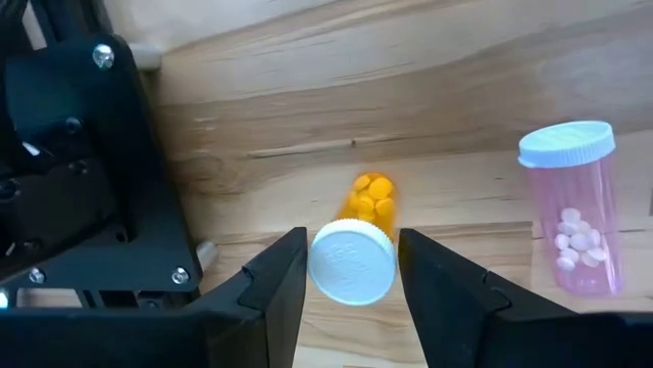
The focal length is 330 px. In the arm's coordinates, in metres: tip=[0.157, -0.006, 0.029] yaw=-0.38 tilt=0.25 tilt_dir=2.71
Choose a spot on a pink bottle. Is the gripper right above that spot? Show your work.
Pink bottle: pixel (565, 149)
Where the gripper would land: (359, 244)
Offset right in the image ≈ 0.065 m
Offset up in the image ≈ 0.028 m
Image right, in the arm's axes = (cos(yaw), sin(yaw)) = (cos(-0.38), sin(-0.38)) = (0.929, -0.371)
Image up, in the arm's axes = (-sin(yaw), cos(yaw)) = (0.371, 0.929)
Move = offset right * image right + offset up * image up = 0.065 * (0.929, -0.371) + 0.028 * (0.371, 0.929) = (0.071, 0.002) m
New position = tip + move = (0.157, -0.006) + (0.071, 0.002) = (0.228, -0.004) m
Length of the move = sqrt(0.071^2 + 0.002^2) = 0.071 m
Lined up (within 0.02 m)? 0.071 >= 0.02, so no
